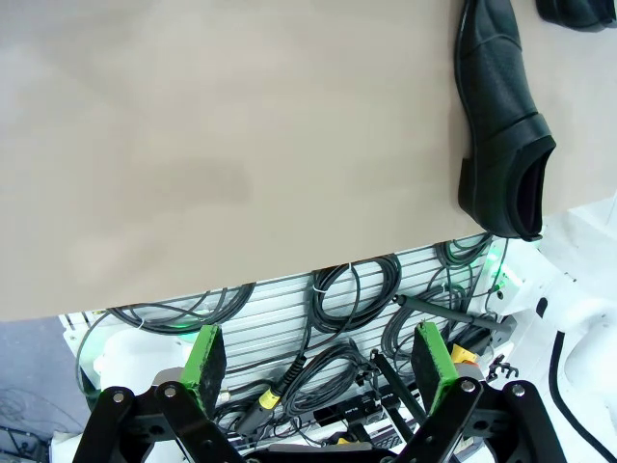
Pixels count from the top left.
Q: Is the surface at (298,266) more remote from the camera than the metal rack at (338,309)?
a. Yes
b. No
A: b
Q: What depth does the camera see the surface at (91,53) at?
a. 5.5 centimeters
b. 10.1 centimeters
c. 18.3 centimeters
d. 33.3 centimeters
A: c
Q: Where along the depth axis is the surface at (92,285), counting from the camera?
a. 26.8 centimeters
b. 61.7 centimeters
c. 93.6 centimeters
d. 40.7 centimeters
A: a
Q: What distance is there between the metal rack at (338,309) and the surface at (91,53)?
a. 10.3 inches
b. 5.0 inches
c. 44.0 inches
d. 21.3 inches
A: d
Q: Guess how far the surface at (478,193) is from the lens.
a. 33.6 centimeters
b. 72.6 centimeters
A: a
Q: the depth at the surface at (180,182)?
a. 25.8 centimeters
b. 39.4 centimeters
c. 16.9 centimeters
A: a
